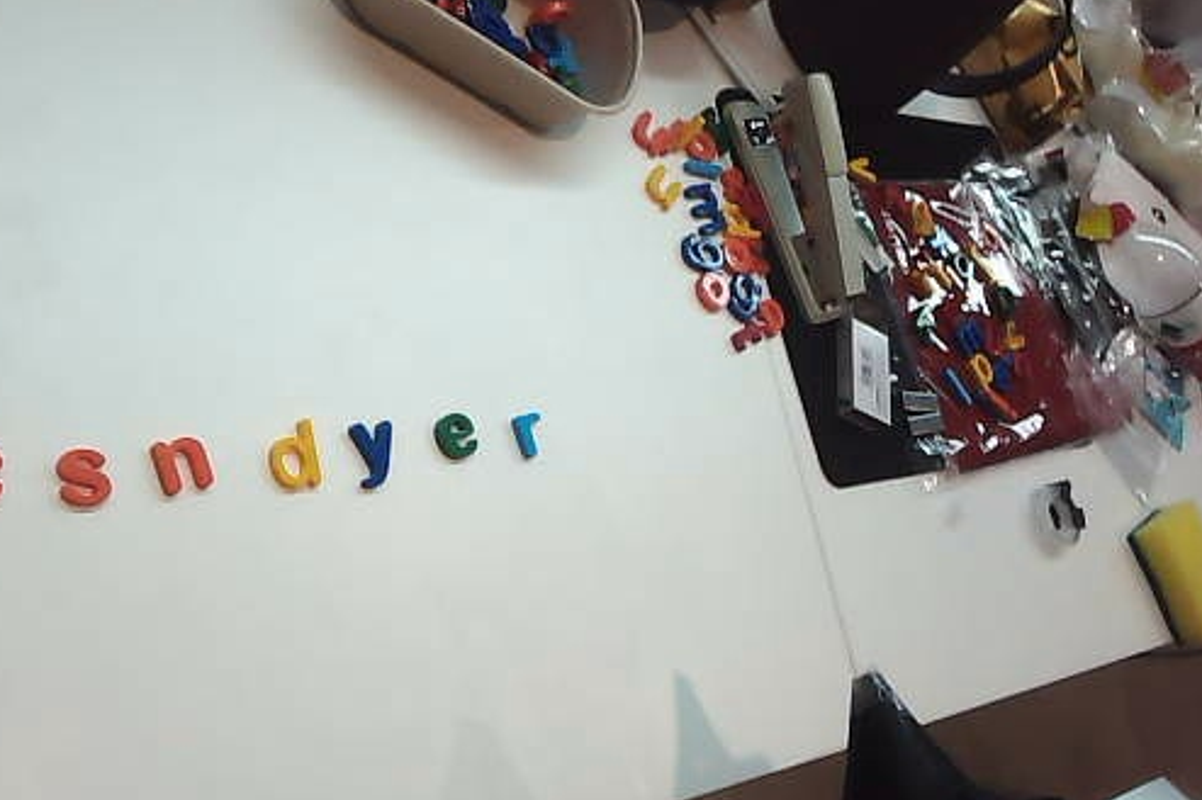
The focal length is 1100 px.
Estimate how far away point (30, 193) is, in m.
0.477
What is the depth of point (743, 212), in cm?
74.5
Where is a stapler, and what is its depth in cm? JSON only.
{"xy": [789, 151], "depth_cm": 74.8}
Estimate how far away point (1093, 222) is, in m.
0.989
